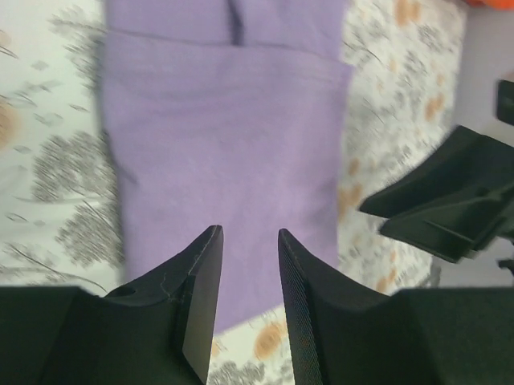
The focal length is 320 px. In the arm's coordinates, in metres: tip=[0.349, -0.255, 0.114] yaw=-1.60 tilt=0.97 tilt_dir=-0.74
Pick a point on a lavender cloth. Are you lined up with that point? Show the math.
Lavender cloth: at (223, 130)
Going straight down, the gripper lands at: (152, 200)
Error right in the image ≈ 0.061 m
Error up in the image ≈ 0.048 m
Image right, in the arm's axes = (cos(yaw), sin(yaw)) = (cos(-1.60), sin(-1.60)) = (-0.029, -1.000)
Image up, in the arm's axes = (-sin(yaw), cos(yaw)) = (1.000, -0.029)
Move = error right × image right + error up × image up = 0.061 × (-0.029, -1.000) + 0.048 × (1.000, -0.029) = (0.046, -0.062) m
Target = tip + move = (0.349, -0.255) + (0.046, -0.062) = (0.395, -0.317) m
Distance to move = √(0.046² + (-0.062)²) = 0.077 m
Lined up (within 0.02 m)? 0.077 ≥ 0.02, so no
